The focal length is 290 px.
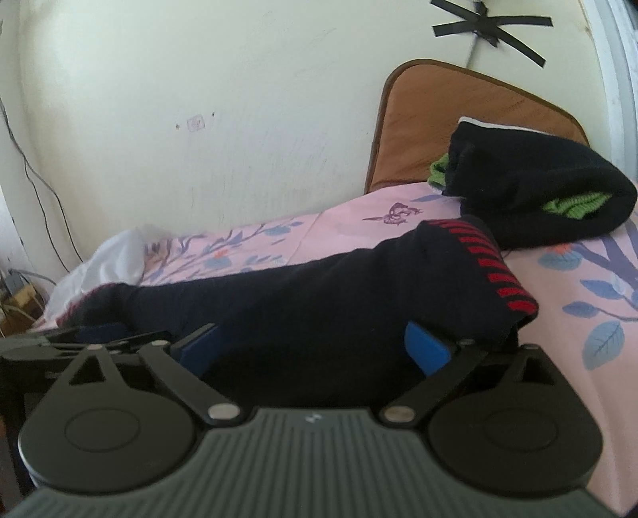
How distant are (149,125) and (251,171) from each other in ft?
0.73

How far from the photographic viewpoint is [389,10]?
29.4cm

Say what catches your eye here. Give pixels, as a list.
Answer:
- headboard [459,120]

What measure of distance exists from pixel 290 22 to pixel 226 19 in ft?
0.35

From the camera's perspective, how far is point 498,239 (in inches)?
7.83

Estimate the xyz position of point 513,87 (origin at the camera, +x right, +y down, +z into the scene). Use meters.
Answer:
(0.285, -0.248, 0.301)

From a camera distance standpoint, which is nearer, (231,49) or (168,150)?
(231,49)

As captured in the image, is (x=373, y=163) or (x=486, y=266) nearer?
(x=486, y=266)

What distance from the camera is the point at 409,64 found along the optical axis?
32.4 cm

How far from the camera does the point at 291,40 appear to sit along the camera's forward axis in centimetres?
34.4

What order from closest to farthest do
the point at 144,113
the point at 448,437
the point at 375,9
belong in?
the point at 448,437
the point at 375,9
the point at 144,113

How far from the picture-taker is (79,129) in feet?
1.51

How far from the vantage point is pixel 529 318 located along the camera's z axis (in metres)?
0.09

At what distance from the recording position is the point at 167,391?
0.07 m

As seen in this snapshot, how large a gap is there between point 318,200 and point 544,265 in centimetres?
34.8

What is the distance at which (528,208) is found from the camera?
190 millimetres

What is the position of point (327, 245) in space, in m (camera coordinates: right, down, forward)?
(0.015, -0.018, 0.324)

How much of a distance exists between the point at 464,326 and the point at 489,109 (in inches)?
14.60
